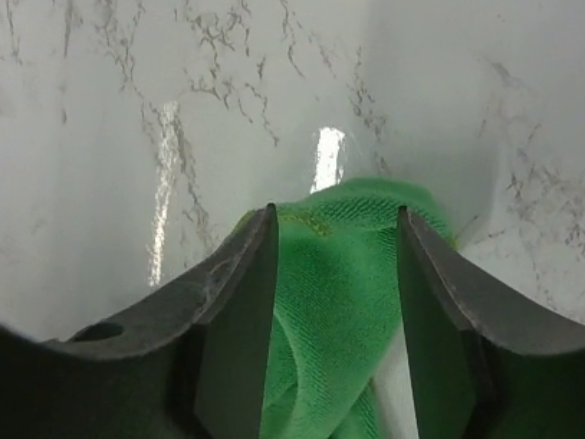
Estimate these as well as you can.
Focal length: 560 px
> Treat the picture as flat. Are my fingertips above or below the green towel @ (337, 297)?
above
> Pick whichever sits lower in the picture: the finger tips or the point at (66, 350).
the point at (66, 350)
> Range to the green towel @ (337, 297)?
~8.4 inches
